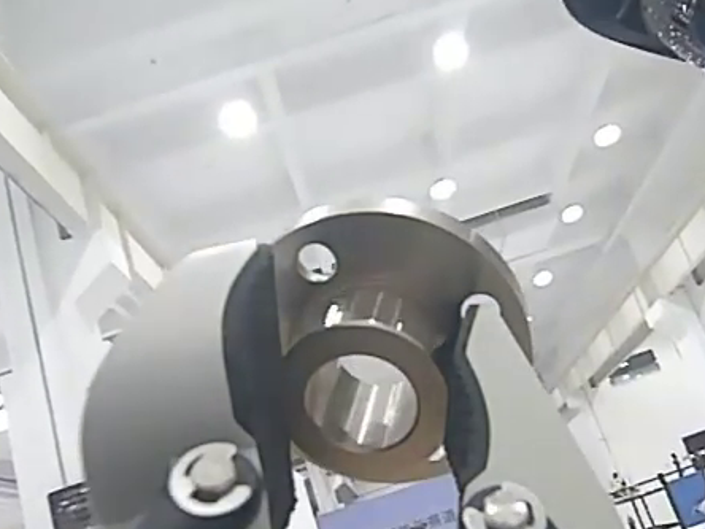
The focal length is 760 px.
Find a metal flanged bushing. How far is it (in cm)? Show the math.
Position in the image: (372, 285)
Edge pixels: (394, 202), (415, 479)
Size in pixels = sqrt((415 - 394)^2 + (479 - 202)^2) = 278 px
Actual size ≈ 4.8 cm
Depth = focal length * actual size / size in pixels = 760 * 4.8 / 278 = 13.1 cm
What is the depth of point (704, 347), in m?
8.066
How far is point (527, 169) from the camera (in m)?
7.448
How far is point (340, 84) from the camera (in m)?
5.944
